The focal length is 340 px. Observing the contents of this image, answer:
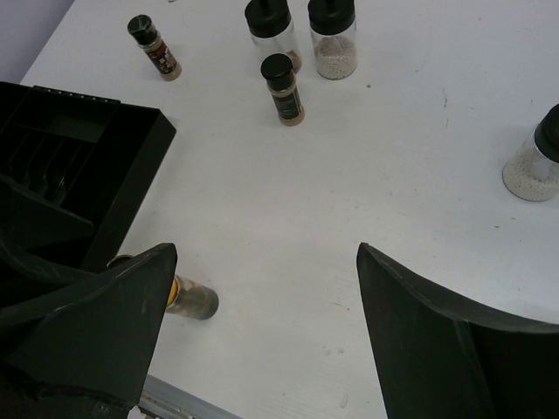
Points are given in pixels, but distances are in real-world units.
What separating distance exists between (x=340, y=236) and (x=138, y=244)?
11.57 inches

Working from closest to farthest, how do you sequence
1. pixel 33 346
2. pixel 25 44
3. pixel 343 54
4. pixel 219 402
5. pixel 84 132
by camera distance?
pixel 33 346 → pixel 219 402 → pixel 343 54 → pixel 84 132 → pixel 25 44

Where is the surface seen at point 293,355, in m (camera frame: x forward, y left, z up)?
(0.401, -0.016, -0.166)

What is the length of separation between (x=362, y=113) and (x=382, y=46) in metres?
0.130

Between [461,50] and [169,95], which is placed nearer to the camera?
[461,50]

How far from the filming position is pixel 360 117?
49.9 centimetres

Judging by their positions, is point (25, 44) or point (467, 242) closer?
point (467, 242)

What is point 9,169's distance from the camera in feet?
1.937

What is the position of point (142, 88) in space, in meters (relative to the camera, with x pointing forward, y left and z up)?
(0.622, 0.251, 0.231)

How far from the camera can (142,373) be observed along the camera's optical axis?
0.384 ft

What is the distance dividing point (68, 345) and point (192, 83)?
0.594m

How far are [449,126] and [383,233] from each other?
180mm

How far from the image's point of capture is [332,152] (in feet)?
1.602

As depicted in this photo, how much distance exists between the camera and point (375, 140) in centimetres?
48.1

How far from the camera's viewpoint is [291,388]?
38.9 centimetres

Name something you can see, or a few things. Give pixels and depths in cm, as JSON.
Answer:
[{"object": "slim bottle", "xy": [194, 302], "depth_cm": 38.7}, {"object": "squat bottle", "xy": [534, 166], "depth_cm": 36.0}]

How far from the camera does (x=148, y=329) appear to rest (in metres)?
0.121

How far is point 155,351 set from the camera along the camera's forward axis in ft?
1.440
